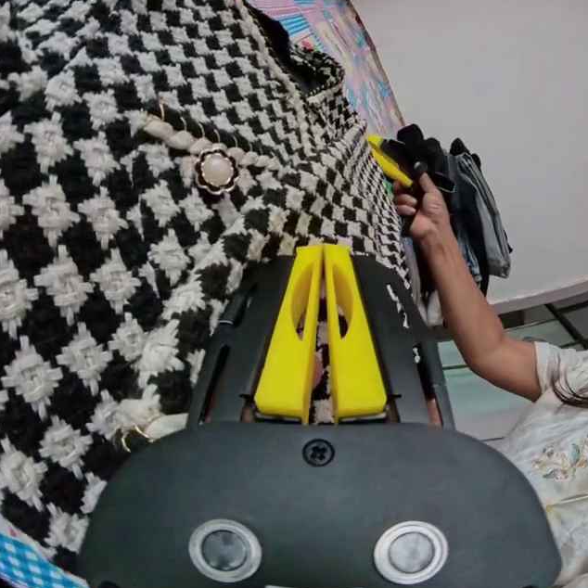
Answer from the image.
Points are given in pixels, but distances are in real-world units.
Distance of the spot at pixel <290, 403> relative to the spot at pixel <390, 363>?
I get 3.1 centimeters.
What's the camera depth reading for the spot at pixel <442, 114>?
86.5 centimeters or so.
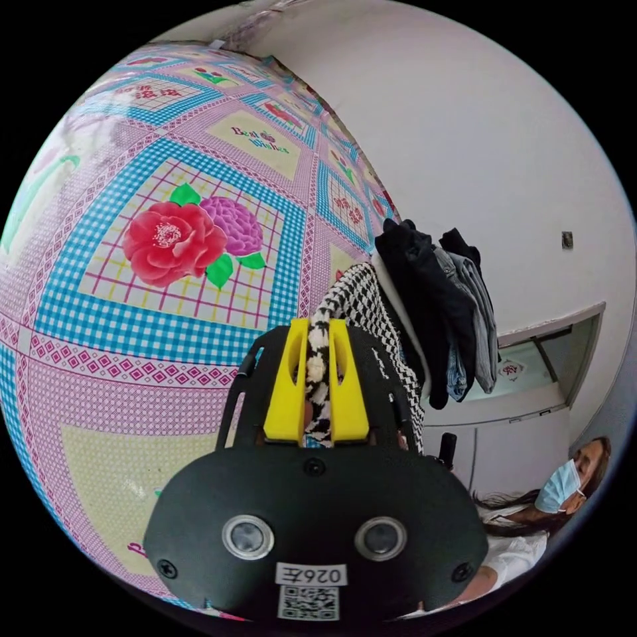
Distance of the spot at pixel <319, 483> relative to the spot at pixel <238, 184>?
I get 25.5 centimeters.
What's the camera depth reading for the spot at pixel <238, 184>?
16.2 centimeters or so.
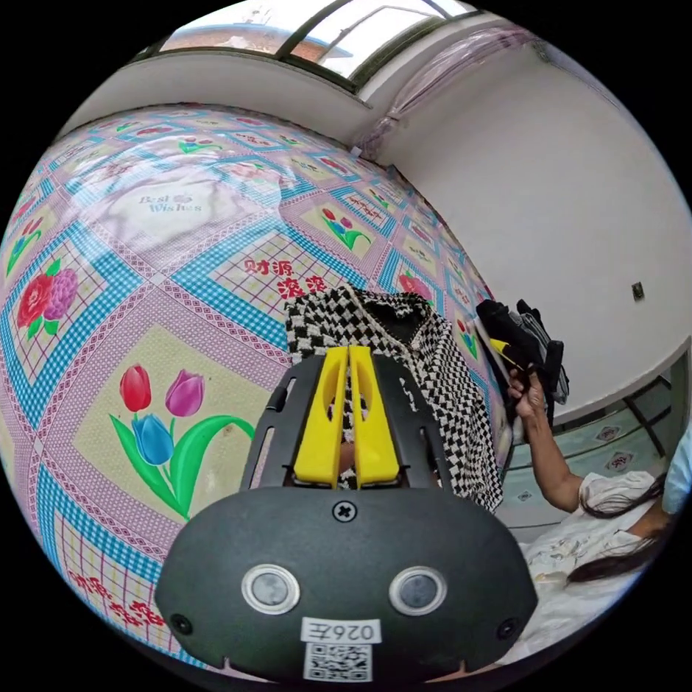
Distance of the spot at pixel <278, 210> relative to the spot at pixel <500, 448>?
I get 90.2 centimeters.
What's the camera depth reading for the spot at pixel <493, 293>?
106.7 centimeters or so.
